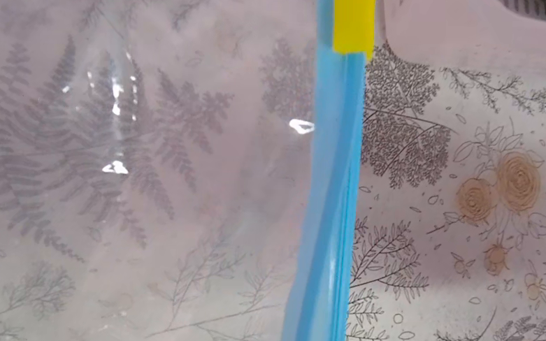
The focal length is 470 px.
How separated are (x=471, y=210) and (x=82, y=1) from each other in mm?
253

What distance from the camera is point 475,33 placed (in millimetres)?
203

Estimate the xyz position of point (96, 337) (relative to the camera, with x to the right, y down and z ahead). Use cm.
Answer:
(-8.4, 7.6, 21.9)

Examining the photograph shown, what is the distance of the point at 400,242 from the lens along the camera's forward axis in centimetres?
28.1

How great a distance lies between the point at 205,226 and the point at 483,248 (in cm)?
18.4

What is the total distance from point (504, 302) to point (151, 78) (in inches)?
10.01

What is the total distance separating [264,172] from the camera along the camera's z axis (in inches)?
10.33

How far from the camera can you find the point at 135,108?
9.73 inches

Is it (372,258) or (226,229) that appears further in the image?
(372,258)

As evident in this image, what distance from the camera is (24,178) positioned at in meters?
0.225

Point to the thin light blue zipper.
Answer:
[331,233]

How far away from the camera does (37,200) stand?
0.735 feet

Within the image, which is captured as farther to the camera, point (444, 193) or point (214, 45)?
point (444, 193)

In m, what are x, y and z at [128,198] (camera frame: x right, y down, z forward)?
(-0.072, 0.015, 0.237)

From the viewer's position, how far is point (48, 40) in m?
0.241

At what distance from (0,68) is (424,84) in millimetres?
237

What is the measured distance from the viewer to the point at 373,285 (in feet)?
0.884

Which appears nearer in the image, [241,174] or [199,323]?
[199,323]
